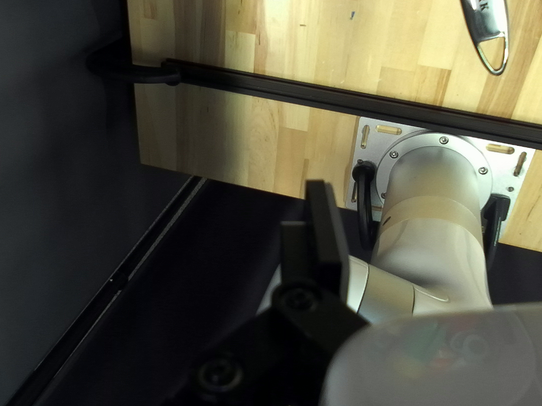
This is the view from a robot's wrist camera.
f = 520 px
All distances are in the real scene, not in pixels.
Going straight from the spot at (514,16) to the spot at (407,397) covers 51 centimetres.
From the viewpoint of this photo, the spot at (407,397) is 7 centimetres away.
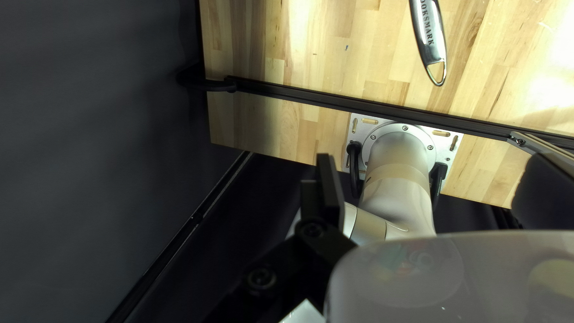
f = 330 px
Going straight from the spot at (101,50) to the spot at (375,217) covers 45 centimetres.
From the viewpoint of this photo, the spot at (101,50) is 49 centimetres away.
